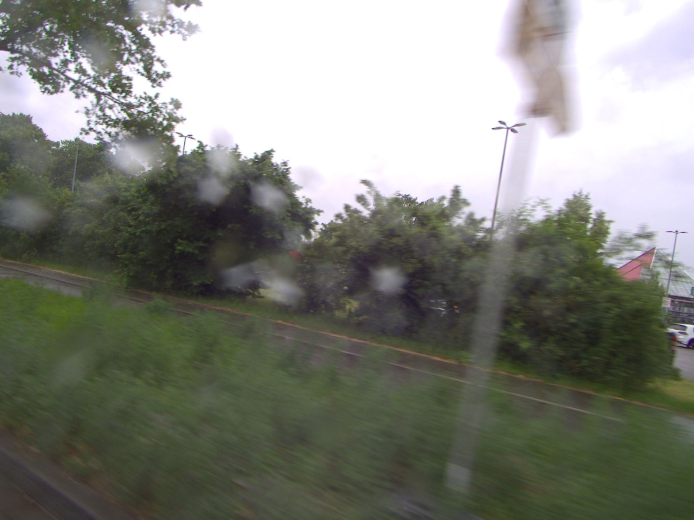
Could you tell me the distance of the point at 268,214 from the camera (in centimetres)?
1334

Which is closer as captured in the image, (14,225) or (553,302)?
(553,302)

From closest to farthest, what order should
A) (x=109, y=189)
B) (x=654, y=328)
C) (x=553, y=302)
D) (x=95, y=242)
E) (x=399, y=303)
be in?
(x=654, y=328) < (x=553, y=302) < (x=399, y=303) < (x=109, y=189) < (x=95, y=242)

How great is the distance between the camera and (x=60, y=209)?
1920 centimetres

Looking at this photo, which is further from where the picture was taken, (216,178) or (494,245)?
(216,178)

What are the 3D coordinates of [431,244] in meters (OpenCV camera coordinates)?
(2.07, -0.37, 10.63)

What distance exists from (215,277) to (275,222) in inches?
100.0

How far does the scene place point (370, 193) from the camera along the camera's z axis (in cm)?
1205

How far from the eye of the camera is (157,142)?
37.5 feet

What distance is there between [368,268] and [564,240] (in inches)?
178

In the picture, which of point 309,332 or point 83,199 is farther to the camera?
point 83,199

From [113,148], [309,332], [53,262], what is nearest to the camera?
[309,332]

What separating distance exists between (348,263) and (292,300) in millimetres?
2327

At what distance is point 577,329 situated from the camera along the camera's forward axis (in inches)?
341

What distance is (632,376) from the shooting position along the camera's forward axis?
307 inches

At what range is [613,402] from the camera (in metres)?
7.48

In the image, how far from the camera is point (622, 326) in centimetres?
786

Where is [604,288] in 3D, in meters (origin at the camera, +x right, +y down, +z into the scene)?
(5.21, 0.56, 8.82)

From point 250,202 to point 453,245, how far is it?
6.98m

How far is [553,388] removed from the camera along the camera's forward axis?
320 inches

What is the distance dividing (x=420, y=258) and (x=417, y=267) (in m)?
0.34

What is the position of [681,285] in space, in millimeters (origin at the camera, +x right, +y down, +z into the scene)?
(5737, 429, 7538)

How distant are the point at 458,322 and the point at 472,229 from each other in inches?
94.3
